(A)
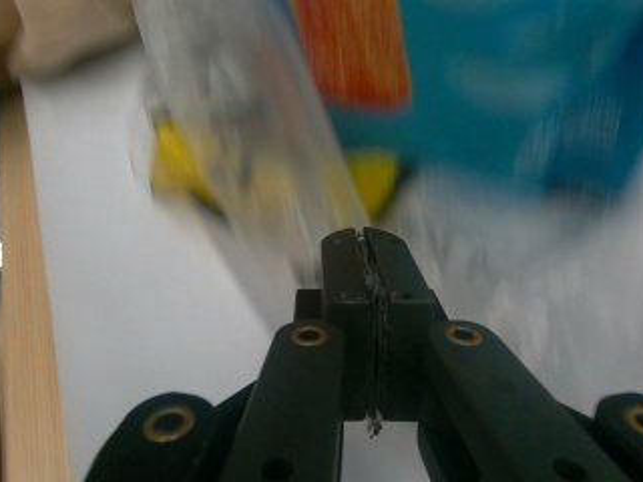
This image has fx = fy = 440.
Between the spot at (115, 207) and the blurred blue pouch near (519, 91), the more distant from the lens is the spot at (115, 207).
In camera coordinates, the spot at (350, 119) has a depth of 144 mm.
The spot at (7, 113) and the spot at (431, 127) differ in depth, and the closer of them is the spot at (431, 127).
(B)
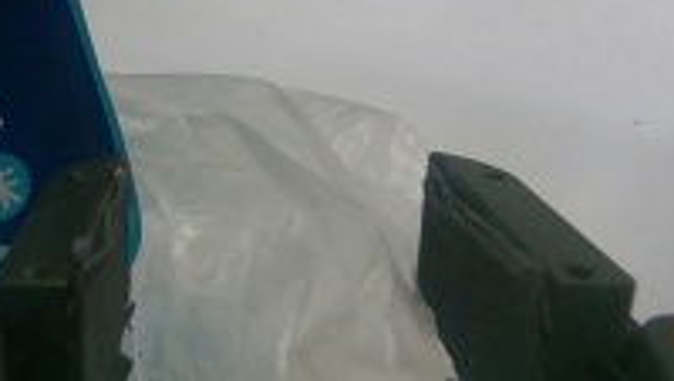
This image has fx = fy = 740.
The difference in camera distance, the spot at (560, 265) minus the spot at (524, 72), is -239 mm.
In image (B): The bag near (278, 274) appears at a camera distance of 236 mm.
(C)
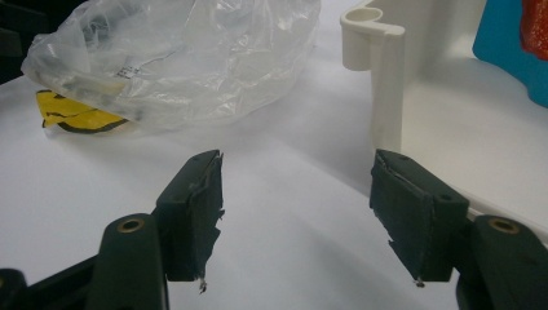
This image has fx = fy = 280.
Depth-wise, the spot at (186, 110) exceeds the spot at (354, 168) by 51 mm.
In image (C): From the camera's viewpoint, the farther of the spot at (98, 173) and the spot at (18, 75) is the spot at (18, 75).
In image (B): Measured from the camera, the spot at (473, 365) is 91 mm away.
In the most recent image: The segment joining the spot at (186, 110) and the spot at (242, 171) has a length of 77 mm.
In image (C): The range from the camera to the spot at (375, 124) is 139 mm.
